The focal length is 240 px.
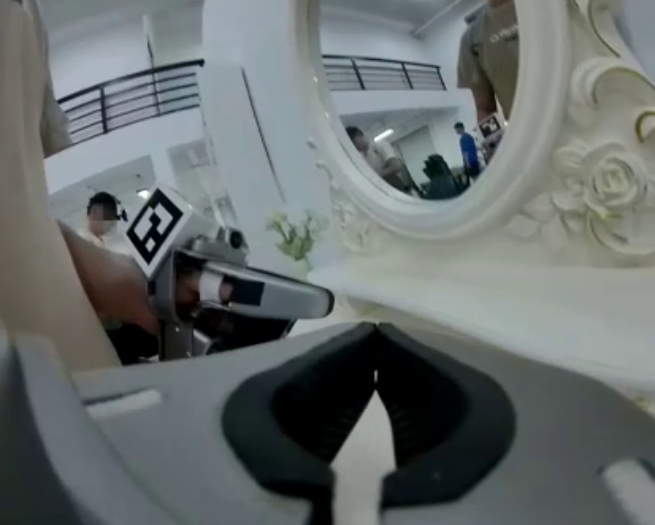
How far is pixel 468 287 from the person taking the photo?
284mm

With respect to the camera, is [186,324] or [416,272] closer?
[186,324]

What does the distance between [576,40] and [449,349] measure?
10.78 inches

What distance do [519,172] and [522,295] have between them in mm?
139

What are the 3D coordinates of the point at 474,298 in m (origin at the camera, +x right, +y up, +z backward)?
(0.173, -0.051, -0.257)

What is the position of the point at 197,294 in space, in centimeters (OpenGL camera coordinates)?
(-10.9, -2.9, -20.1)

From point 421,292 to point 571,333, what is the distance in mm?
204

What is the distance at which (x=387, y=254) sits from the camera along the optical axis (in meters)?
0.514

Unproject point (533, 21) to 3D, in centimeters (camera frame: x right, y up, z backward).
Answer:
(18.3, 21.5, -9.5)

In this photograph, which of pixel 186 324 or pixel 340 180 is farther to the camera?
pixel 340 180

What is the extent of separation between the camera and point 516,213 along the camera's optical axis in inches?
9.02

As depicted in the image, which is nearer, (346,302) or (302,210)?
(346,302)

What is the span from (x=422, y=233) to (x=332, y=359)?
334mm

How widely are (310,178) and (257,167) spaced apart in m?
0.688

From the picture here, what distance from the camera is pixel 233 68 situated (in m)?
1.087

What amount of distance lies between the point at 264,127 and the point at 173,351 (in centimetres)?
119.0

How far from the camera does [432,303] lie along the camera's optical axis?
0.292 meters

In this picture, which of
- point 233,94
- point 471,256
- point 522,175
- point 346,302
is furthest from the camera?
point 233,94

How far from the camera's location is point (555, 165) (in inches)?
6.38

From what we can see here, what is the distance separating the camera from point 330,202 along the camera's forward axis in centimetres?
62.6

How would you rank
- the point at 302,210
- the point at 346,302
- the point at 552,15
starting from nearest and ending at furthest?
the point at 552,15, the point at 346,302, the point at 302,210

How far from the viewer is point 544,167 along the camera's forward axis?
0.170 m

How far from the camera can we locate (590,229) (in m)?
0.156
